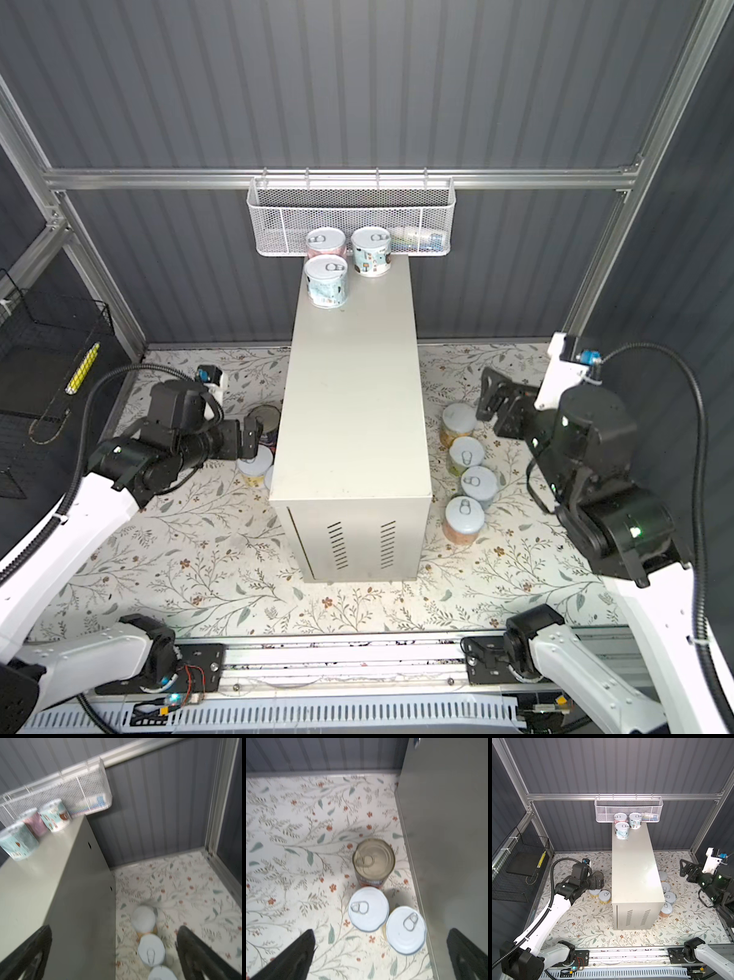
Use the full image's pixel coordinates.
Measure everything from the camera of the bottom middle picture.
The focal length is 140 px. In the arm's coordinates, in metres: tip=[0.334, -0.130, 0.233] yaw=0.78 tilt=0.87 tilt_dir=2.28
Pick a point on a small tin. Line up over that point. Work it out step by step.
Small tin: at (368, 908)
Spot straight below the gripper: (372, 928)
Gap right in the picture ≈ -0.008 m
Gap up in the picture ≈ 0.030 m
Picture right, in the arm's axes = (cos(yaw), sin(yaw)) = (cos(0.78), sin(0.78)) = (0.711, 0.703)
Picture up, in the arm's axes = (-sin(yaw), cos(yaw)) = (-0.703, 0.711)
Move = gap right * picture right + gap up * picture up = -0.008 * (0.711, 0.703) + 0.030 * (-0.703, 0.711) = (-0.027, 0.016) m
Target = tip + move = (0.334, -0.130) + (-0.027, 0.016) = (0.307, -0.114) m
Distance to move = sqrt((-0.027)^2 + 0.016^2) = 0.031 m
Lined up to begin with (within 0.02 m)? 0.031 >= 0.02, so no
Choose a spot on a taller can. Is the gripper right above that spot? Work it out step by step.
Taller can: at (374, 859)
Spot straight below the gripper: (372, 928)
Gap right in the picture ≈ -0.001 m
Gap up in the picture ≈ 0.102 m
Picture right, in the arm's axes = (cos(yaw), sin(yaw)) = (cos(0.78), sin(0.78)) = (0.711, 0.703)
Picture up, in the arm's axes = (-sin(yaw), cos(yaw)) = (-0.703, 0.711)
Move = gap right * picture right + gap up * picture up = -0.001 * (0.711, 0.703) + 0.102 * (-0.703, 0.711) = (-0.072, 0.072) m
Target = tip + move = (0.334, -0.130) + (-0.072, 0.072) = (0.262, -0.058) m
Distance to move = sqrt((-0.072)^2 + 0.072^2) = 0.102 m
Lined up (within 0.02 m)? 0.102 >= 0.02, so no
